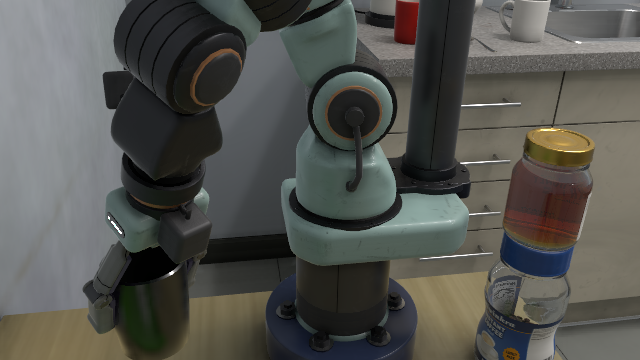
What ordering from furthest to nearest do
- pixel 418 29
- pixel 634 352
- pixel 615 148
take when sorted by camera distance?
pixel 634 352 → pixel 615 148 → pixel 418 29

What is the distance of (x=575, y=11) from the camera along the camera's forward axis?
5.549ft

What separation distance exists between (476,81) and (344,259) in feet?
2.825

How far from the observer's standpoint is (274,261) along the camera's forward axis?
2.043 metres

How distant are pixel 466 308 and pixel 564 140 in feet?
0.924

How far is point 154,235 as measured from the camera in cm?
31.7

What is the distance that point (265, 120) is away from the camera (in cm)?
182.0

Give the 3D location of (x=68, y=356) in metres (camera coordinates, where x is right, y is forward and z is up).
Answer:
(-0.278, 0.602, -0.195)

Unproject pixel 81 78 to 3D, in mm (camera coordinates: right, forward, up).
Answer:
(-472, 1078, 201)

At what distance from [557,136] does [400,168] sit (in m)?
0.165

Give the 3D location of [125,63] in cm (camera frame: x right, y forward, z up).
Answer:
(-9.0, 25.3, 5.4)

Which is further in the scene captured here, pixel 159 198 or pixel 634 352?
pixel 634 352

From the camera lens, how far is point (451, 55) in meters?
0.511

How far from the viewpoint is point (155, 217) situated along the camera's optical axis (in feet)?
1.012

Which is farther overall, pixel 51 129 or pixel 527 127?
pixel 527 127

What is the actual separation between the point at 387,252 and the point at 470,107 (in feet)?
2.607

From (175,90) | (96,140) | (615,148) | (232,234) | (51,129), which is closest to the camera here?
(175,90)

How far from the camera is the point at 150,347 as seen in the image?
374mm

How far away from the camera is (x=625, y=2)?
72.22 inches

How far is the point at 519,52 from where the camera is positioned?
1.206 m

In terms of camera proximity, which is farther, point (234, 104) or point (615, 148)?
point (234, 104)

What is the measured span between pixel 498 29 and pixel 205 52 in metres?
1.342

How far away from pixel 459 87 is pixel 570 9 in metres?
1.408
